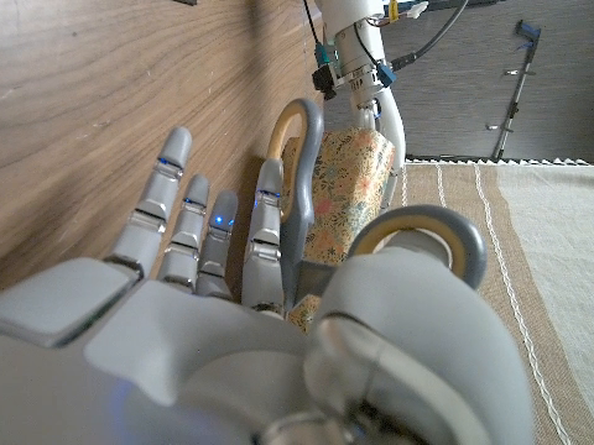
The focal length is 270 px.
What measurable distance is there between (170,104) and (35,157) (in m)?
0.13

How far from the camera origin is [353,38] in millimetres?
391

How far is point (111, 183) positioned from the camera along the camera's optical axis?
7.64 inches

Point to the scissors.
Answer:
[300,148]

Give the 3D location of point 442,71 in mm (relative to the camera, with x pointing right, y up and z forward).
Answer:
(833, 816, 1749)

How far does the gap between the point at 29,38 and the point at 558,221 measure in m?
1.07

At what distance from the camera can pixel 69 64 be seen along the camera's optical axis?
0.16 meters

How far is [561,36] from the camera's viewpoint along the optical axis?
1568 millimetres

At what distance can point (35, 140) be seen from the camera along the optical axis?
5.67 inches

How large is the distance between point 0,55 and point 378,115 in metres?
0.39

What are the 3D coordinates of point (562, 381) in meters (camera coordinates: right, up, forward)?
(0.461, -0.260, 0.535)

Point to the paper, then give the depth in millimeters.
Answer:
(353, 186), 347 millimeters

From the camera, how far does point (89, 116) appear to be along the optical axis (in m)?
0.17

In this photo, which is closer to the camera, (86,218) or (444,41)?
(86,218)

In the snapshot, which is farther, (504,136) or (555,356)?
(504,136)

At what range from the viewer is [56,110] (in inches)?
6.06

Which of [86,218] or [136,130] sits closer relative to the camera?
[86,218]

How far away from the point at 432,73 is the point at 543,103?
606mm

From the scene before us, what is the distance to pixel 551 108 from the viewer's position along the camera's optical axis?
173.6 cm
